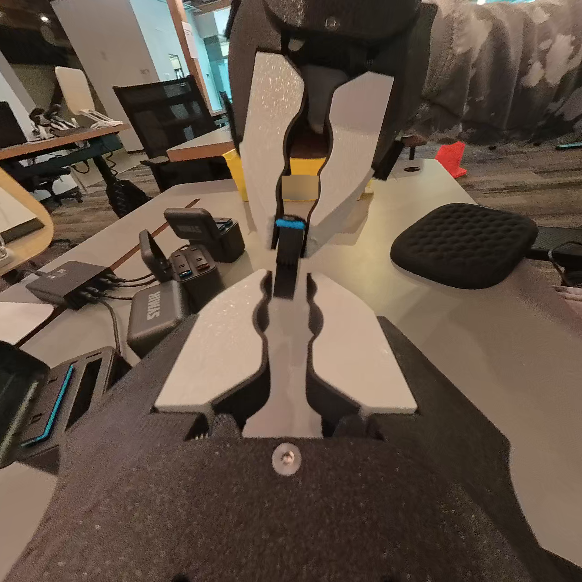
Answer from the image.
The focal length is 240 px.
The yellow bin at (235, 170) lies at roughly 51.5 cm from the camera.
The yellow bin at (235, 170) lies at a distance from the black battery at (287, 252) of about 47.4 cm.
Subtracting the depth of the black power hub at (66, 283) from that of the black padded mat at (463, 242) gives -5.0 cm.
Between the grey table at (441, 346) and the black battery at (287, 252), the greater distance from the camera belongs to the grey table.
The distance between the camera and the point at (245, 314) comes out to 9.4 cm.
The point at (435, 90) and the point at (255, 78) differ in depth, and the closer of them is the point at (255, 78).
